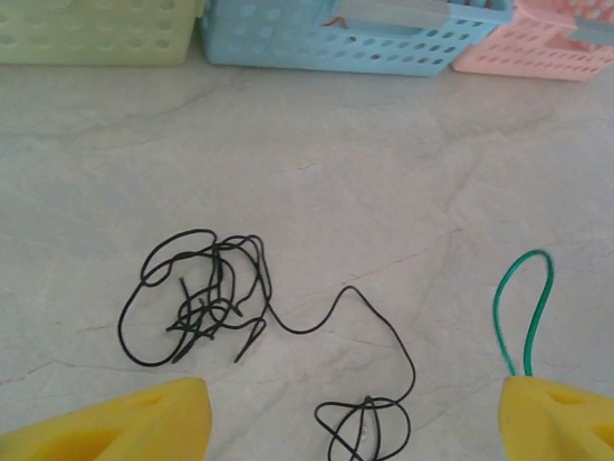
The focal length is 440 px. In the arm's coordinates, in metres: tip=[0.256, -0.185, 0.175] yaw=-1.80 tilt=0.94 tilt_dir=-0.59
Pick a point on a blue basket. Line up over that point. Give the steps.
Blue basket: pixel (266, 16)
Spot straight below the gripper: (218, 413)
Error right in the picture ≈ -0.007 m (as if seen from straight overhead; perspective puts the point's pixel right of the landing spot)
Error up in the picture ≈ 0.208 m
Picture right, in the arm's axes = (cos(yaw), sin(yaw)) = (cos(-1.80), sin(-1.80)) = (-0.227, -0.974)
Picture up, in the arm's axes = (-sin(yaw), cos(yaw)) = (0.974, -0.227)
Move = error right × picture right + error up × picture up = -0.007 × (-0.227, -0.974) + 0.208 × (0.974, -0.227) = (0.204, -0.040) m
New position = tip + move = (0.256, -0.185) + (0.204, -0.040) = (0.460, -0.225) m
Length of the move = √(0.204² + (-0.040)²) = 0.208 m
Lined up to begin with (within 0.02 m)? 0.208 ≥ 0.02, so no
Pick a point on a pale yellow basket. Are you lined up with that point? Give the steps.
Pale yellow basket: pixel (80, 15)
Spot straight below the gripper: (218, 413)
Error right in the picture ≈ -0.094 m
Error up in the picture ≈ 0.177 m
Picture right, in the arm's axes = (cos(yaw), sin(yaw)) = (cos(-1.80), sin(-1.80)) = (-0.227, -0.974)
Picture up, in the arm's axes = (-sin(yaw), cos(yaw)) = (0.974, -0.227)
Move = error right × picture right + error up × picture up = -0.094 × (-0.227, -0.974) + 0.177 × (0.974, -0.227) = (0.194, 0.051) m
New position = tip + move = (0.256, -0.185) + (0.194, 0.051) = (0.450, -0.134) m
Length of the move = √(0.194² + 0.051²) = 0.201 m
Lined up (within 0.02 m)? 0.201 ≥ 0.02, so no
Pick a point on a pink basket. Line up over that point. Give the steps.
Pink basket: pixel (554, 38)
Spot straight below the gripper: (218, 413)
Error right in the picture ≈ 0.235 m
Error up in the picture ≈ 0.294 m
Picture right, in the arm's axes = (cos(yaw), sin(yaw)) = (cos(-1.80), sin(-1.80)) = (-0.227, -0.974)
Picture up, in the arm's axes = (-sin(yaw), cos(yaw)) = (0.974, -0.227)
Move = error right × picture right + error up × picture up = 0.235 × (-0.227, -0.974) + 0.294 × (0.974, -0.227) = (0.233, -0.296) m
New position = tip + move = (0.256, -0.185) + (0.233, -0.296) = (0.489, -0.481) m
Length of the move = √(0.233² + (-0.296)²) = 0.377 m
Lined up to begin with (within 0.02 m)? 0.377 ≥ 0.02, so no
